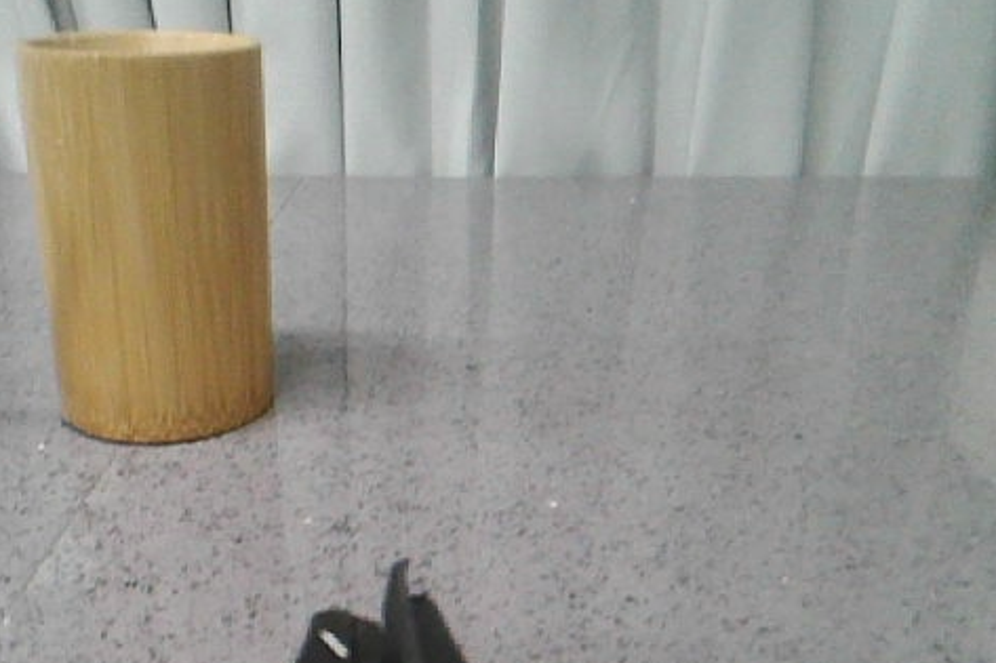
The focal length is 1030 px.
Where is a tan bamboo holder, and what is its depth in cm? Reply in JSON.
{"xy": [146, 125], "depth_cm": 32.1}
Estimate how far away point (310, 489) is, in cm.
33.7
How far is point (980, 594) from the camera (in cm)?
27.9
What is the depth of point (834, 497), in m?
0.326
